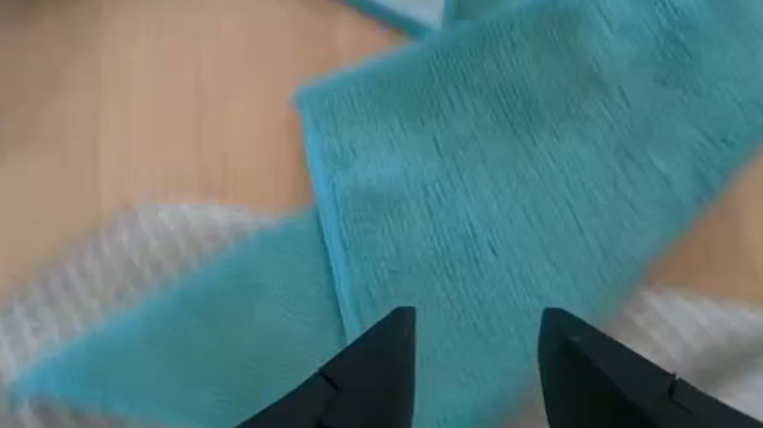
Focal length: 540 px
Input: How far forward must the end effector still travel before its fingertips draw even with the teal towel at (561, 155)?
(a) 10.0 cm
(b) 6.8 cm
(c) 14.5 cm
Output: (a) 10.0 cm
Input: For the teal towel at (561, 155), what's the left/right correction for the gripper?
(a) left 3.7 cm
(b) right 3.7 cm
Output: (b) right 3.7 cm
